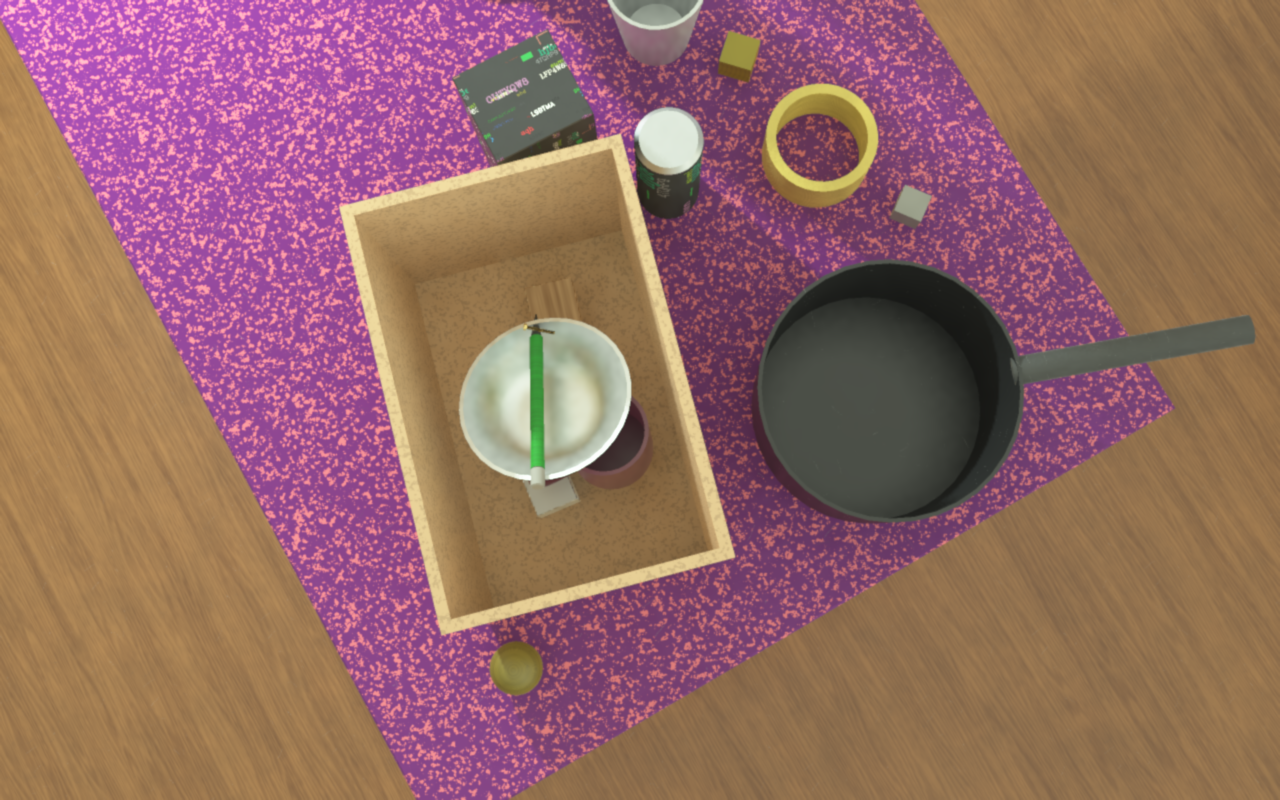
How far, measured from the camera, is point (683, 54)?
1.120 metres

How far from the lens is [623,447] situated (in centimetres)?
104.8

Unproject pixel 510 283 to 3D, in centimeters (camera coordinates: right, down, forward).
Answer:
(-11.1, -10.0, 109.3)

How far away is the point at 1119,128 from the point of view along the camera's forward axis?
187.8 cm

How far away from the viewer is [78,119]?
44.17 inches

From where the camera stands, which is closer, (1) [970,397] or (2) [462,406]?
(2) [462,406]

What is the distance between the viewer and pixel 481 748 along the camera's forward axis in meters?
1.046

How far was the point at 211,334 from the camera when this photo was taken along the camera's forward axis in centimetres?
109.5

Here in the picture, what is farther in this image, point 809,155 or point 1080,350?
point 809,155

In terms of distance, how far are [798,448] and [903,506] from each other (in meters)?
0.099

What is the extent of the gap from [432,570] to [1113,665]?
1.252 meters

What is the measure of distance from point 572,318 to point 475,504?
17.6cm

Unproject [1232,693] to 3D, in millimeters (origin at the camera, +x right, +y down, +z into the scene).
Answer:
(820, 406, 1771)

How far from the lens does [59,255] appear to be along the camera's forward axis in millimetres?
1882

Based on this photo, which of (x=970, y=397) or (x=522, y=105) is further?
(x=970, y=397)

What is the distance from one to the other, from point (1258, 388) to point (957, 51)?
0.652 meters

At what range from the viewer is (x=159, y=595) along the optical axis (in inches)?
71.47
